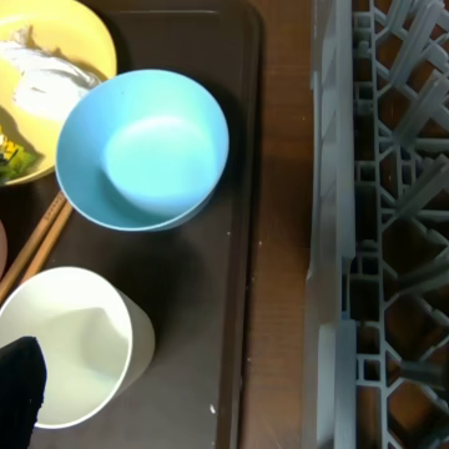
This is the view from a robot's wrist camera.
To be level with the bowl at [144, 137], the gripper must still advance 24 cm.
To grasp the small white cup, the jaws have to slide left.
The forward offset of the black tray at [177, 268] from the gripper's fingertips along the approach axis is 18 cm.
From where the picture was taken, the small white cup is about 25 cm away.
In this image, the bowl at [144, 137] sits on the gripper's left.
With the gripper as reference, the black tray sits to the left.
